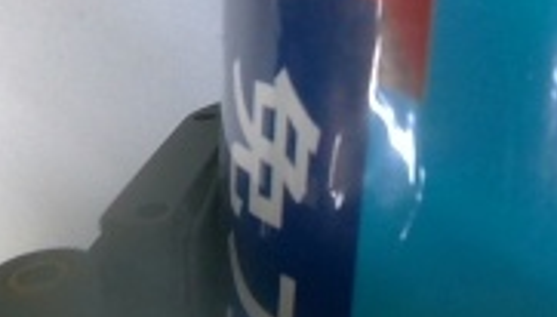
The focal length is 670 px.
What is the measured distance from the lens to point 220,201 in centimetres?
8.0

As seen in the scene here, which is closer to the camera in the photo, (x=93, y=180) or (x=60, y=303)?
(x=60, y=303)

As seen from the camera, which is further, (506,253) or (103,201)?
(103,201)

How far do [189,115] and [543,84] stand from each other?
0.070 m

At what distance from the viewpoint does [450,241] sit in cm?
5.9

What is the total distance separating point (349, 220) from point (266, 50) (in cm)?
1.8

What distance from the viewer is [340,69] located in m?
0.060

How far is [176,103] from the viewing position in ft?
0.375

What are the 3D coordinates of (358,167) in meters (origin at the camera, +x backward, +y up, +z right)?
(-0.061, -0.001, 0.007)

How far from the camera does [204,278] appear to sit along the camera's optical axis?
0.076 metres

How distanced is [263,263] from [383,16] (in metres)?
0.028

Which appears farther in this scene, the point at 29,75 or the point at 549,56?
the point at 29,75

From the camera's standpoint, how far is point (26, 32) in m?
0.117

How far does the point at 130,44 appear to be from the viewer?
11.4cm

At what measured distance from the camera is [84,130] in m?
0.119

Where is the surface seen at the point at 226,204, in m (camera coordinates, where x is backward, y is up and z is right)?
(-0.077, -0.005, -0.005)

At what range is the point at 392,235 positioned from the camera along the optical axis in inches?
2.39

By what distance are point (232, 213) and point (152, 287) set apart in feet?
0.035

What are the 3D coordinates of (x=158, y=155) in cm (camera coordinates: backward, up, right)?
(-8.5, 0.1, -1.4)
